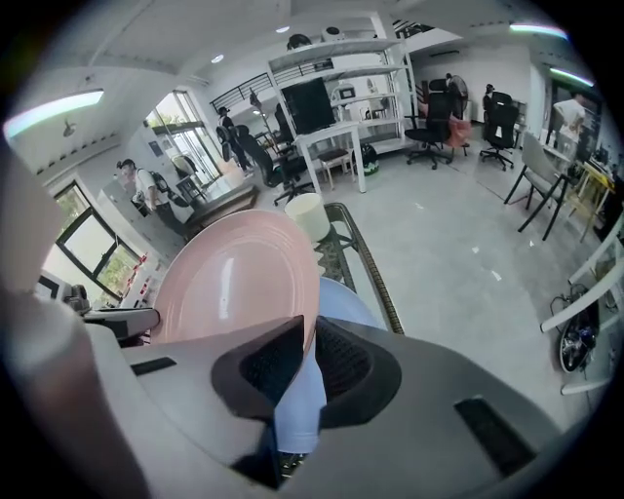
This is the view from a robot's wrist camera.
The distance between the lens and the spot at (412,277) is 0.82 meters.
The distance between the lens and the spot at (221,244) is 0.19 meters.
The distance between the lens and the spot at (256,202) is 2.38 meters.
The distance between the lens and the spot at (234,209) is 2.32 meters.
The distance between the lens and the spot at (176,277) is 0.16 meters.
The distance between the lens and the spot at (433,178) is 1.37 meters.
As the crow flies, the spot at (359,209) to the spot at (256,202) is 1.76 meters.
